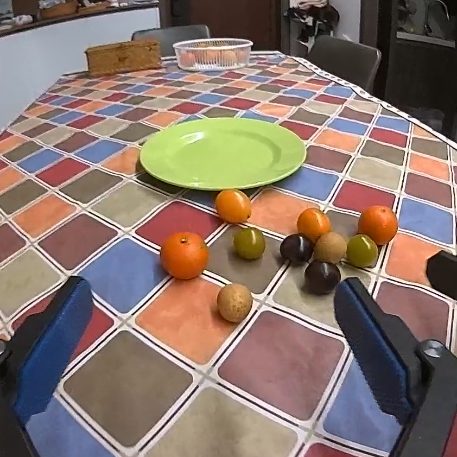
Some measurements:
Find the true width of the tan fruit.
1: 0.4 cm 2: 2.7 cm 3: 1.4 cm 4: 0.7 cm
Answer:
2
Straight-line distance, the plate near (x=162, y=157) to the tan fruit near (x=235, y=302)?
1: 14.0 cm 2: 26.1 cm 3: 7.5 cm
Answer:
2
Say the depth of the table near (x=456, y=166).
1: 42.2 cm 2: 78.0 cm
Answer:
1
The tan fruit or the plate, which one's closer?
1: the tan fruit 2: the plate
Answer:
1
